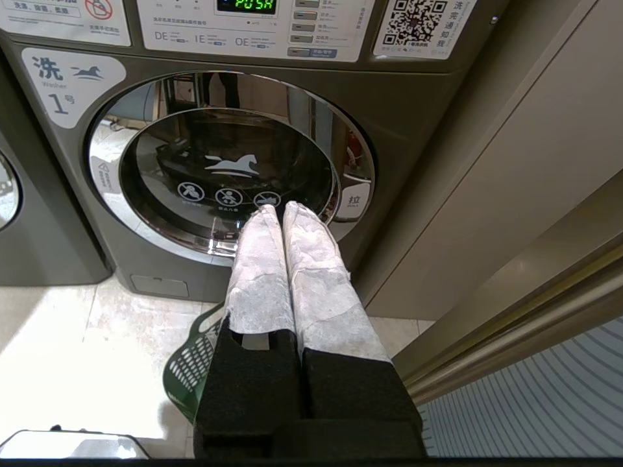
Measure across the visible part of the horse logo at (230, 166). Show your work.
True size ≈ 7.5 cm
Edge pixels: (208, 166), (250, 166)
Size in pixels = 250 - 208 = 42 px
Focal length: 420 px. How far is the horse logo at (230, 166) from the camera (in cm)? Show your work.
Distance = focal length · true size / size in pixels = 420 · 7.5 / 42 = 75.0 cm
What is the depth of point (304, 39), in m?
0.523
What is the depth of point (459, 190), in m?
0.746
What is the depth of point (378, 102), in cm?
61.1
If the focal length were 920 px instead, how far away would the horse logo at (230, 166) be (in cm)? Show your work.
Distance = focal length · true size / size in pixels = 920 · 7.5 / 42 = 164.3 cm
